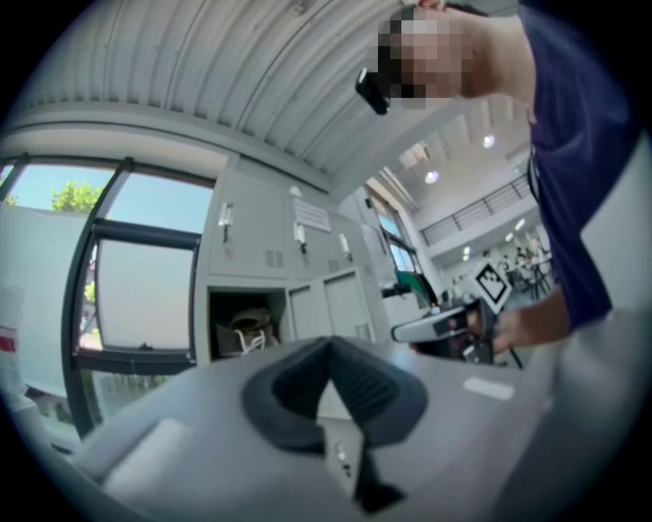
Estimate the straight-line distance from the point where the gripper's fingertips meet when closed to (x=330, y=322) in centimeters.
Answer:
31.7

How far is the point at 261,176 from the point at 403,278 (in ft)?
7.502

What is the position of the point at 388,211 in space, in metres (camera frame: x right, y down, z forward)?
(2.184, -1.746, 5.072)

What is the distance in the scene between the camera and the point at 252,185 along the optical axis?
565 millimetres

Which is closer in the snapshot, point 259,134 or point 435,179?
point 259,134

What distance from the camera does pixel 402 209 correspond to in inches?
217.28

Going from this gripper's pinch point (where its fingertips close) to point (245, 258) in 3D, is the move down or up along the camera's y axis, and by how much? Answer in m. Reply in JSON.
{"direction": "up", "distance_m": 0.061}

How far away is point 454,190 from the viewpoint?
4.356 m

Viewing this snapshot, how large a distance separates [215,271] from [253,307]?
33.4cm

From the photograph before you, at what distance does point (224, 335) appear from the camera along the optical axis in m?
0.417

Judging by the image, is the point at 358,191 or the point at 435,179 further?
the point at 435,179

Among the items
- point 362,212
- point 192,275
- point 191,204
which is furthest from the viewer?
point 362,212

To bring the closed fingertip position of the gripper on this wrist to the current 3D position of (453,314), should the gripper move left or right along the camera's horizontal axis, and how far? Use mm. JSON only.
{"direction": "right", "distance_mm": 157}

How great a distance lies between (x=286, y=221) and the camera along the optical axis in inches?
24.37

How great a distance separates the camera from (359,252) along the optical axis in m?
0.910

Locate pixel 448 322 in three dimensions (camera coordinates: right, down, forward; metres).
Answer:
(0.157, 0.080, 0.160)

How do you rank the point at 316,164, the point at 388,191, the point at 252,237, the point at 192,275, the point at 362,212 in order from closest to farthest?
the point at 252,237 → the point at 192,275 → the point at 316,164 → the point at 362,212 → the point at 388,191

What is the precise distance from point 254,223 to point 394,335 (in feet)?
1.749

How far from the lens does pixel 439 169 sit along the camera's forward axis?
4355 millimetres

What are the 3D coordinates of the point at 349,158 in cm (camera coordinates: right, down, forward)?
(27.8, -123.0, 163.4)

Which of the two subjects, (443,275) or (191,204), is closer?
(191,204)

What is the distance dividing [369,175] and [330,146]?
0.549 m

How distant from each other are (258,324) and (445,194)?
679.0cm

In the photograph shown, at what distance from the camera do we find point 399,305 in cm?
91.7

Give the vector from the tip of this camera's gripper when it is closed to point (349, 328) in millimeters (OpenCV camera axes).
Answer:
(53, 127, 275)

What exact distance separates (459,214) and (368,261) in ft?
19.840

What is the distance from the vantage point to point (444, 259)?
5.311 meters
